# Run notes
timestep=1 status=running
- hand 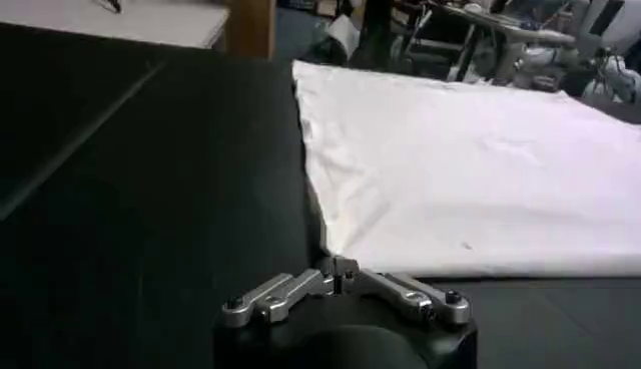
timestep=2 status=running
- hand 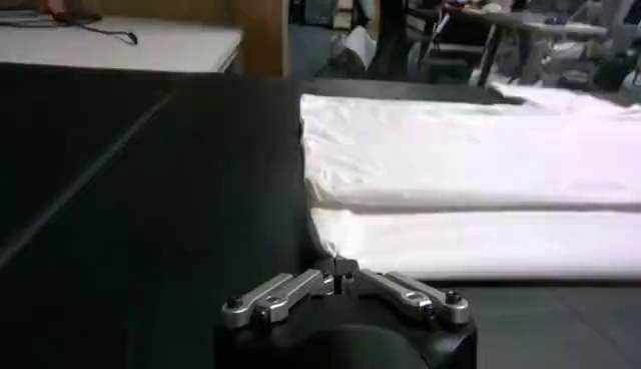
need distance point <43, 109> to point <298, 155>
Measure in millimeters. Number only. 352
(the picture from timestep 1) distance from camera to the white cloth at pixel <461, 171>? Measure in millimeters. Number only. 361
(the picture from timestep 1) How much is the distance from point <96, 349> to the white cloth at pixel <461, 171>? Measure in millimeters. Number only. 348
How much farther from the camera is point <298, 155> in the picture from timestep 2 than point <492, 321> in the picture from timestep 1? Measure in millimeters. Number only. 156
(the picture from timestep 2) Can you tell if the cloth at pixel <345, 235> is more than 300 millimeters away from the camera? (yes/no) no
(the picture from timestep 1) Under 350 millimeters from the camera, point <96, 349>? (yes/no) yes
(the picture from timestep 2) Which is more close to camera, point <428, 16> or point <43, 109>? point <43, 109>
